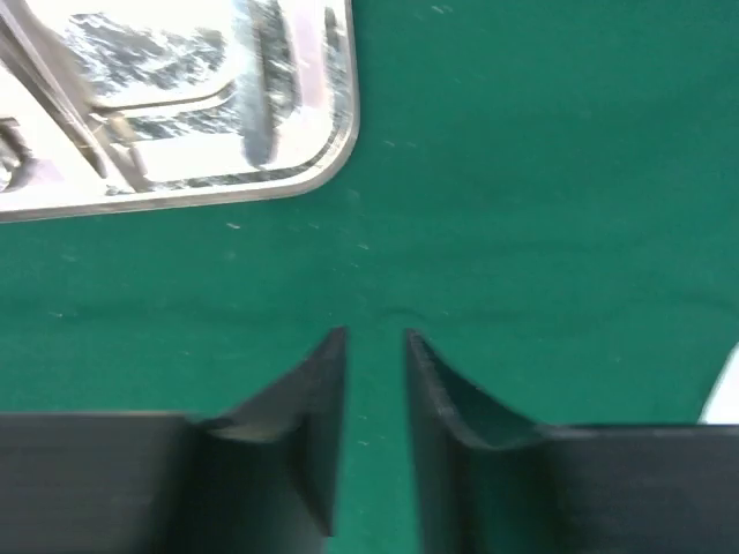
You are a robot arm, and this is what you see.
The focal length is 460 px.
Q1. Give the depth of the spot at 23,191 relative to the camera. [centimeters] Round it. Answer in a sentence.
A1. In camera coordinates, the spot at 23,191 has a depth of 19 centimeters.

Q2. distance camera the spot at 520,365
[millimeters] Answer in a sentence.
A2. The estimated depth of the spot at 520,365 from the camera is 241 millimeters.

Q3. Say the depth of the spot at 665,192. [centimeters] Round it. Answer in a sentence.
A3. From the viewpoint of this photo, the spot at 665,192 is 19 centimeters away.

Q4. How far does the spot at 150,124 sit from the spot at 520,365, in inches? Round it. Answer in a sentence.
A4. The real-world distance between the spot at 520,365 and the spot at 150,124 is approximately 8 inches.

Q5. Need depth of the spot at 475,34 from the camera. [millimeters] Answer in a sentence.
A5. The spot at 475,34 sits 162 millimeters from the camera.

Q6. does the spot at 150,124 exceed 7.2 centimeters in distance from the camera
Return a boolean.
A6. true

